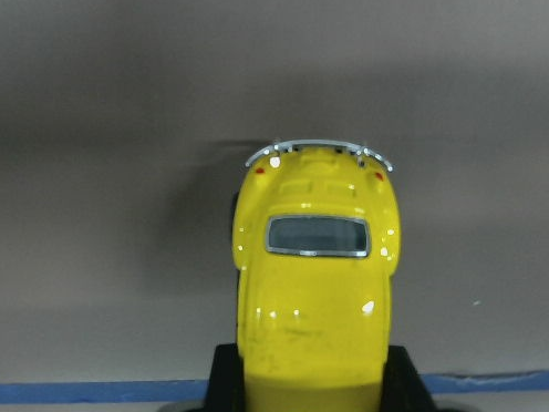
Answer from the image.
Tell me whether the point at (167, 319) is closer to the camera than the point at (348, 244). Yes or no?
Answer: No
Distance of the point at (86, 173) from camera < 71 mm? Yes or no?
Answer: No
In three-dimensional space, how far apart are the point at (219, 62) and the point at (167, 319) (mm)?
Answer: 96 mm
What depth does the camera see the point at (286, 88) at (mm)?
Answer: 158 mm
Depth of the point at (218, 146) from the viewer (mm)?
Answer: 165 mm
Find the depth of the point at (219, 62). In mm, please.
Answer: 155 mm
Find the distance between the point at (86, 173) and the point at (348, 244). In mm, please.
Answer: 91 mm
